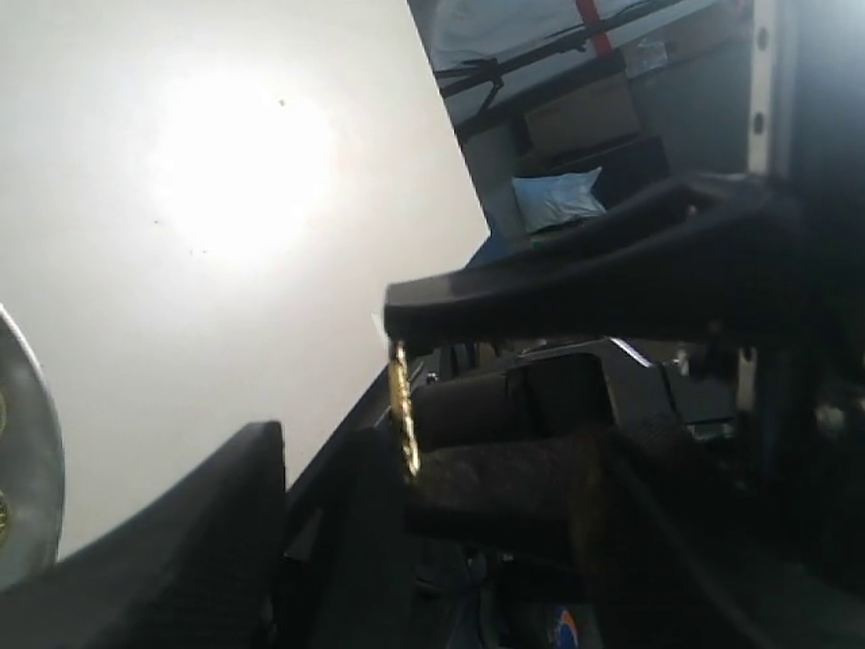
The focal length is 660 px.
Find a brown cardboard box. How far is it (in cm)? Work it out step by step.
Pixel: (592, 115)
Edge pixels: (530, 134), (631, 102)
Apparent span = √((631 − 530)² + (134 − 102)²) = 106 px
Physical span ≈ 51.4 cm
Depth = focal length × physical span / apparent span = 660 × 51.4 / 106 = 320.0 cm
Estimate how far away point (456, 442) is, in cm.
47.7
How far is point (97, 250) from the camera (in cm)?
33.3
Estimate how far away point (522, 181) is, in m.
3.396
